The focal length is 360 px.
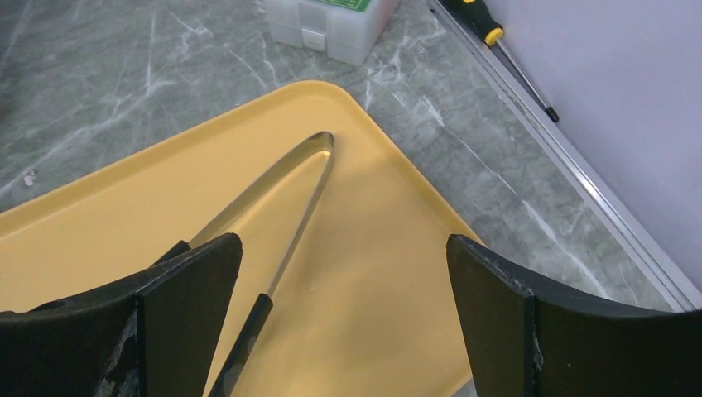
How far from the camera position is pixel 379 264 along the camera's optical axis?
21.5cm

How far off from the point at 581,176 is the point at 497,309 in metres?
0.214

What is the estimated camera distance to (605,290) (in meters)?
0.212

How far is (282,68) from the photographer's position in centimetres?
29.5

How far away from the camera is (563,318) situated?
6.8 cm

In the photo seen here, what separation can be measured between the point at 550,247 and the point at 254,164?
7.89 inches

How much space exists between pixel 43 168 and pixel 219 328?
0.212 m

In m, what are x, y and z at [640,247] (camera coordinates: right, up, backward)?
(0.185, -0.033, -0.233)

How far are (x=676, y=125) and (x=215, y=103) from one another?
0.317m

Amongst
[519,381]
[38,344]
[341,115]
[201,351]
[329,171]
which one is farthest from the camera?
[341,115]

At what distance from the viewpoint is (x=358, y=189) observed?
0.783 feet

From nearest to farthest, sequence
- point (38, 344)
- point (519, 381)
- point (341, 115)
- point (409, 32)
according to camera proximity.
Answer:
1. point (38, 344)
2. point (519, 381)
3. point (341, 115)
4. point (409, 32)

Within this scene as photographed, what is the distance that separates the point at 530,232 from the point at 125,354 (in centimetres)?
22.2

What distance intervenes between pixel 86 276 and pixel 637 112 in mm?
367

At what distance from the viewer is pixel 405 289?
20.9 centimetres

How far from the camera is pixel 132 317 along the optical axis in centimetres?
7.7

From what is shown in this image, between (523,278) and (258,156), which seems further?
(258,156)

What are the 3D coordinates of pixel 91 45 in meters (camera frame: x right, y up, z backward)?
(-0.226, 0.128, -0.301)

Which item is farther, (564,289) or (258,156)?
(258,156)

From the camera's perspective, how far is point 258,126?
0.262m

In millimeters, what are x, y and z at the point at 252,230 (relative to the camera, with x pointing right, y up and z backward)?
(-65, -21, -221)

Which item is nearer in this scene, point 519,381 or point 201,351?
point 519,381

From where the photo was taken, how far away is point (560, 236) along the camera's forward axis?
22.8cm
